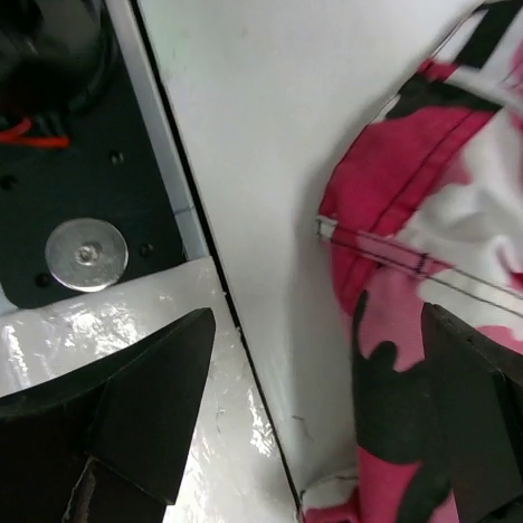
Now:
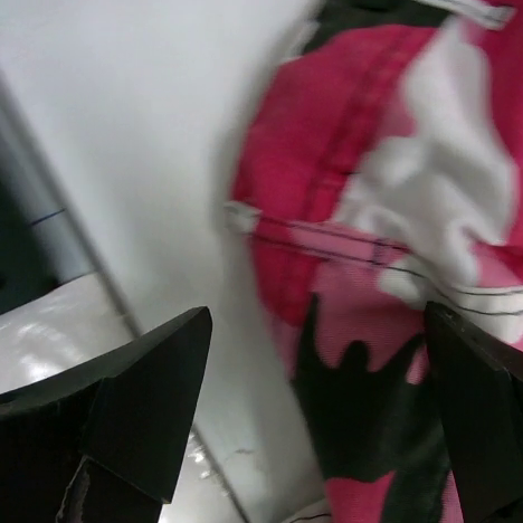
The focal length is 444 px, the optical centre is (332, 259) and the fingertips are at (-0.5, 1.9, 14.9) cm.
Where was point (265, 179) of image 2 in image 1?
[348, 202]
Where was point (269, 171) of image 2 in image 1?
[352, 197]
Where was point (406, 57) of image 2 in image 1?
[468, 134]
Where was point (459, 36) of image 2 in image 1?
[507, 124]
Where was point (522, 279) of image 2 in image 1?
out of view
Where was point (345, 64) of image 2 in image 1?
[422, 133]
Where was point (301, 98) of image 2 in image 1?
[384, 151]
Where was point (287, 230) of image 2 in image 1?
[355, 238]
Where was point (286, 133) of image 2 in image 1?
[370, 173]
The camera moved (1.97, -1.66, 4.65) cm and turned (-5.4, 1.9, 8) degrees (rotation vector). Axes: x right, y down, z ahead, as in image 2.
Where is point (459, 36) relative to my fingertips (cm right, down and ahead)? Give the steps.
Same point in image 1: (507, 124)
Lens distortion: small, but the shift is too small to rely on once the turn is undone
Estimated depth ≈ 13.0 cm
Right of the camera = (x - centre x) · depth / focal length = (459 - 332) · 13.0 / 444 = 3.7 cm
Down from the camera = (y - centre y) · depth / focal length = (36 - 259) · 13.0 / 444 = -6.5 cm
Offset = (right, down, depth) - fingertips = (3.7, -6.5, 13.0) - (-0.5, 1.9, 14.9) = (4.2, -8.4, -1.9) cm
Between the fingers? no
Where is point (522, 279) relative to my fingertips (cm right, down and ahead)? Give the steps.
Same point in image 1: out of view, so can't triangulate
Estimated depth ≈ 13.3 cm
Right of the camera = (x - centre x) · depth / focal length = (522 - 332) · 13.3 / 444 = 5.7 cm
Down from the camera = (y - centre y) · depth / focal length = (279 - 259) · 13.3 / 444 = 0.6 cm
Offset = (right, down, depth) - fingertips = (5.7, 0.6, 13.3) - (-0.5, 1.9, 14.9) = (6.2, -1.3, -1.6) cm
Between the fingers? no
